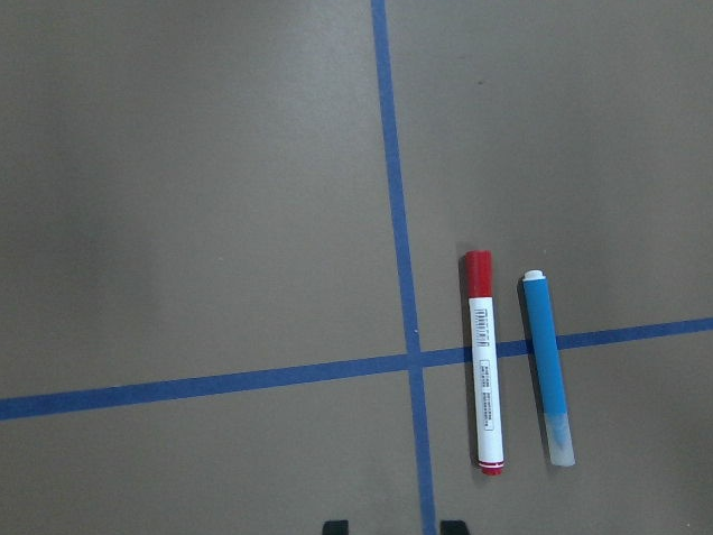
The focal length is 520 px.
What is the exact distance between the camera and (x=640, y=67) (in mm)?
421

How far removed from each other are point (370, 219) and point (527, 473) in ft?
0.656

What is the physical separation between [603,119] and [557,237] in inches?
4.18

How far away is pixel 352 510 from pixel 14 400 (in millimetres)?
187

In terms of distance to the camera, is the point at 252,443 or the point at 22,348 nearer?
the point at 22,348

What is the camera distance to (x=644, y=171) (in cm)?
41.1

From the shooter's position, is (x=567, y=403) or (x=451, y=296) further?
(x=567, y=403)

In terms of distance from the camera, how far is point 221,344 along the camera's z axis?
28.4cm

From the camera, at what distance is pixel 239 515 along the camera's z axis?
27.9 cm

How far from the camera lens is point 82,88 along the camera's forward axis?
0.271m

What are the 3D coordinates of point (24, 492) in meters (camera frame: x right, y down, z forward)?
(-0.158, 0.107, 0.245)

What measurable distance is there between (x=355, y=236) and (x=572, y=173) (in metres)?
0.180

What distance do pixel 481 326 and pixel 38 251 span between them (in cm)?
25.1

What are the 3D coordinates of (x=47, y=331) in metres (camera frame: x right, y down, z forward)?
(-0.152, 0.031, 0.255)

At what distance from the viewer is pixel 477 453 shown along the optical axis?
0.334 m

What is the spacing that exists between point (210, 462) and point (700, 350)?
382 mm

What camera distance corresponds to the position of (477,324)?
1.086 ft

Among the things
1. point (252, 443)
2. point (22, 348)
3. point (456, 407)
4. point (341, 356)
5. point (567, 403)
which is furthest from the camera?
point (567, 403)

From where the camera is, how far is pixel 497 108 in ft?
1.199

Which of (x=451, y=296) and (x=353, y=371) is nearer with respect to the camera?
(x=353, y=371)

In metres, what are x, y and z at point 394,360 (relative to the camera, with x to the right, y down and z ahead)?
(0.023, 0.057, 0.320)

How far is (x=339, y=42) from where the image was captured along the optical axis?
32.6cm

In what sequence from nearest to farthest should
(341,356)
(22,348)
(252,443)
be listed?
(22,348)
(252,443)
(341,356)
